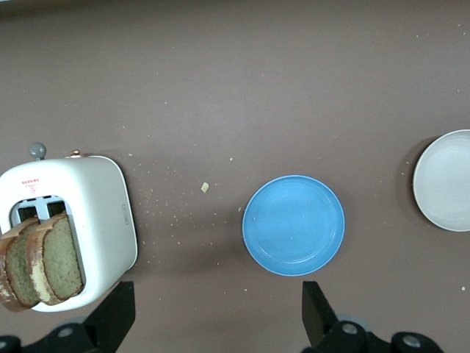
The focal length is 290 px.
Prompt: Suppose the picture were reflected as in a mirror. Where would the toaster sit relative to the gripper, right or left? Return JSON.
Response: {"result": "right"}

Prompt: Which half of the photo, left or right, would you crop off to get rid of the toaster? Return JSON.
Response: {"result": "left"}

